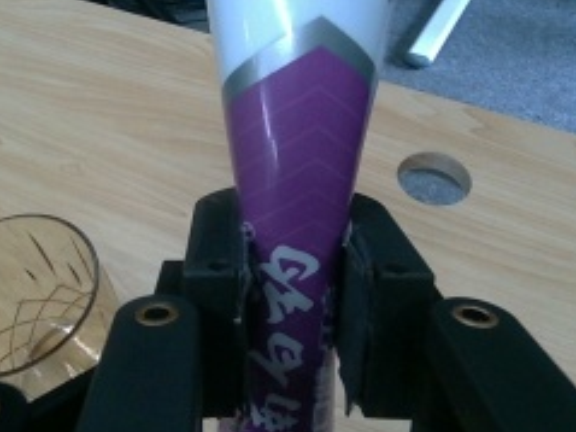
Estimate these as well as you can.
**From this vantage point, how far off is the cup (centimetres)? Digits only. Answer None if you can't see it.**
25.7

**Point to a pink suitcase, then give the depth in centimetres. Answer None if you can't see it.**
None

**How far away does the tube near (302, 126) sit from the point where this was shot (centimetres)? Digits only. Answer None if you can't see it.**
8.0

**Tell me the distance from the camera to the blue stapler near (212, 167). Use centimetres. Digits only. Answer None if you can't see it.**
None

